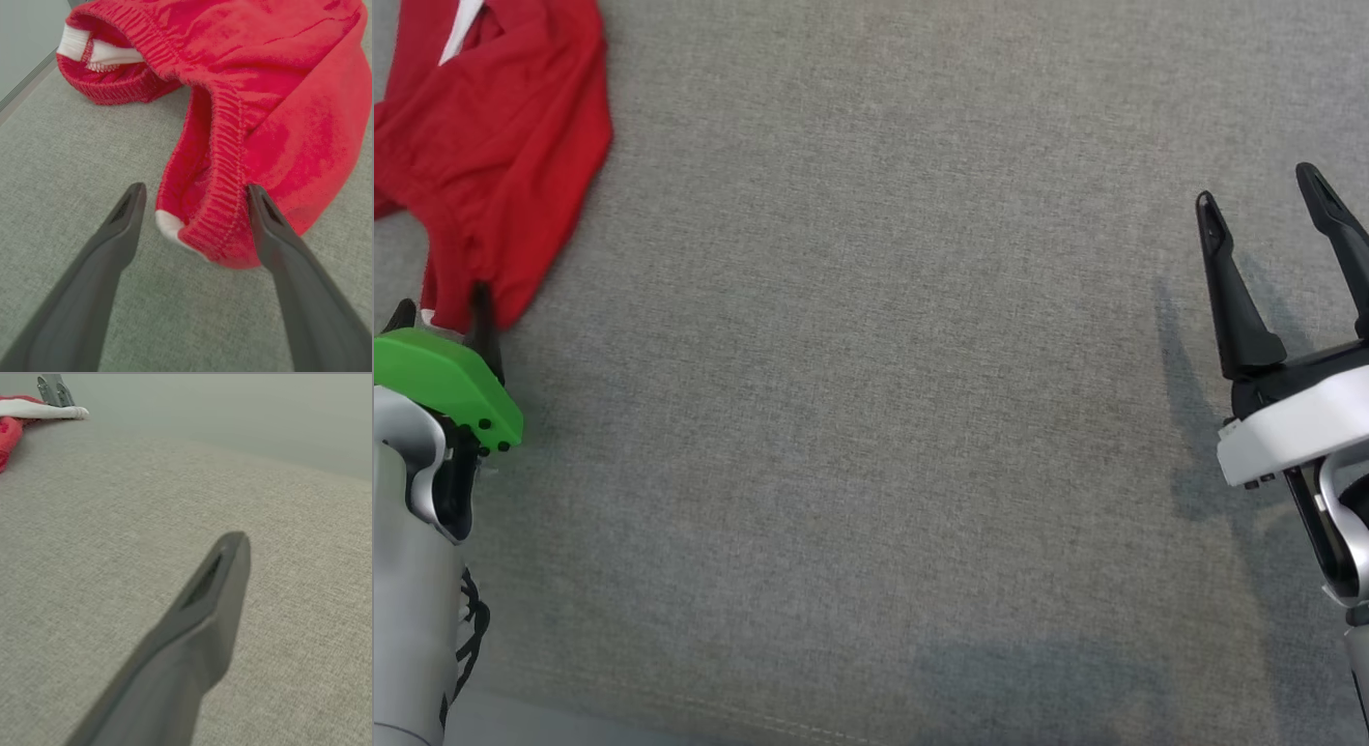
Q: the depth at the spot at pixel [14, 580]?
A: Approx. 32.0 cm.
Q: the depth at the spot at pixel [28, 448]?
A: Approx. 49.4 cm.
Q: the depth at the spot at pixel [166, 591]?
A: Approx. 27.8 cm.
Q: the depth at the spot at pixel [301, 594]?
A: Approx. 25.2 cm.
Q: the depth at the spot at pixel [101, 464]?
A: Approx. 43.1 cm.
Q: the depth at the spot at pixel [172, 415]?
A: Approx. 87.4 cm.
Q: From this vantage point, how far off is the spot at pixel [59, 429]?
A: Approx. 53.3 cm.
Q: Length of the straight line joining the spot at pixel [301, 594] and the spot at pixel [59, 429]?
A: Approx. 37.1 cm.
